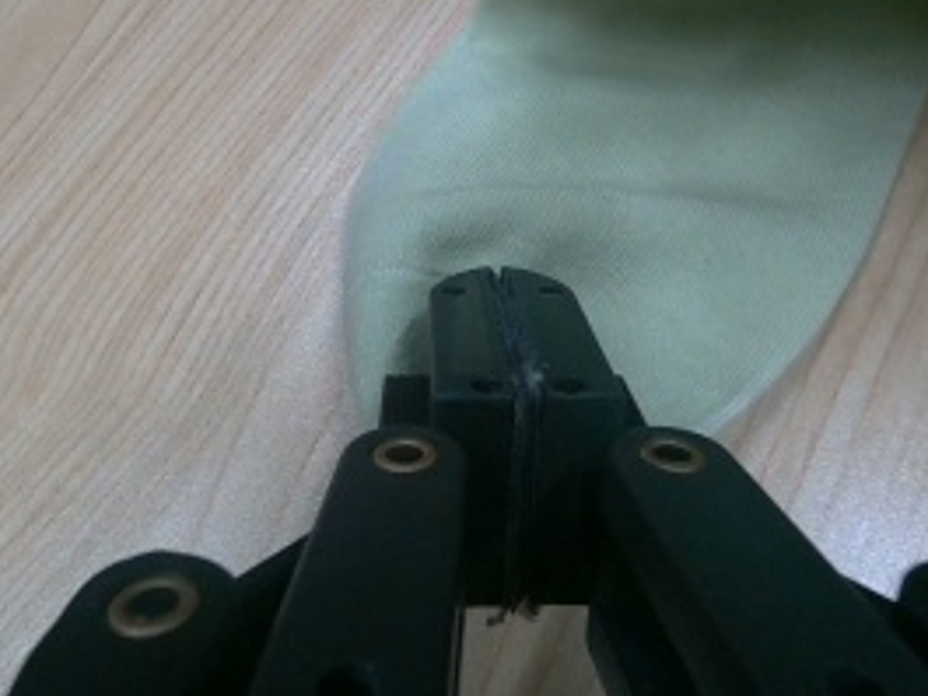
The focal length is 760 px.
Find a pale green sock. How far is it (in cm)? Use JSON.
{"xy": [649, 138], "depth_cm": 11.5}
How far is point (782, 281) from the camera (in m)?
0.099
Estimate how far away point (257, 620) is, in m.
0.063
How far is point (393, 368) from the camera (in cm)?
9.9
